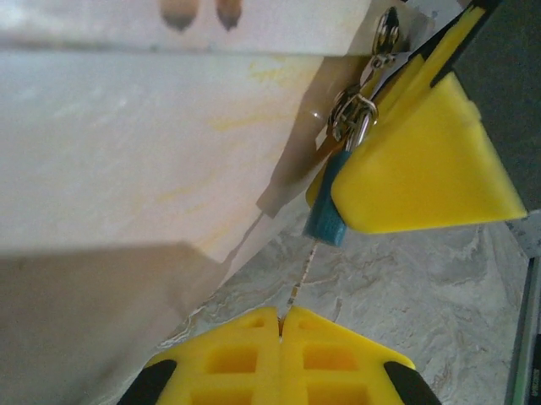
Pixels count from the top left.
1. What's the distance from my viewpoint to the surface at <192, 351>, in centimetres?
~6.7 cm
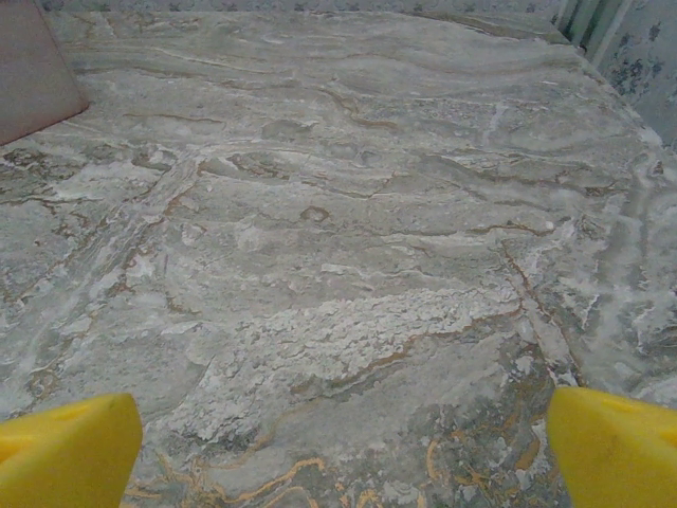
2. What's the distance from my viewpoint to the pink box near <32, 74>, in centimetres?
~24.0 cm
